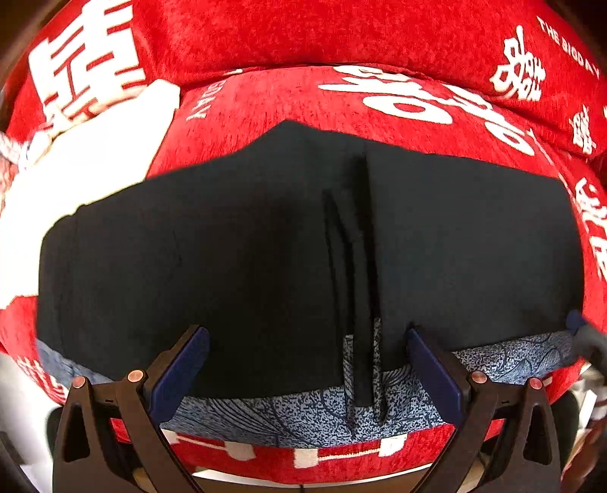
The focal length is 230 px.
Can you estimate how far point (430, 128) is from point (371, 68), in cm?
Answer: 18.8
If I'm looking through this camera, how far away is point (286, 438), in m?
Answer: 0.099
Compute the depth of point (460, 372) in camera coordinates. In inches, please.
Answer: 2.5
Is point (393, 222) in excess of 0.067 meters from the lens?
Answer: Yes.
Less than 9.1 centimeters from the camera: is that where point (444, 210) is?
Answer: No.
